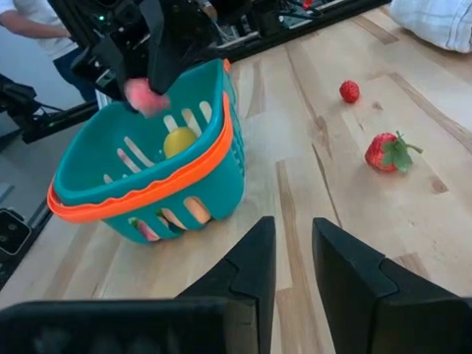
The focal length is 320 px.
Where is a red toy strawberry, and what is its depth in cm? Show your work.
Position in the image: (386, 156)
Edge pixels: (372, 139), (407, 165)
Size in pixels = sqrt((407 - 372)^2 + (165 - 139)^2) = 44 px
Real size ≈ 3.6 cm
Depth = focal length * real size / size in pixels = 320 * 3.6 / 44 = 26.2 cm
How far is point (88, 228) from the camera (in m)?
0.38
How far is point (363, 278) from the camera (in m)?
0.07
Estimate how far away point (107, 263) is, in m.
0.32
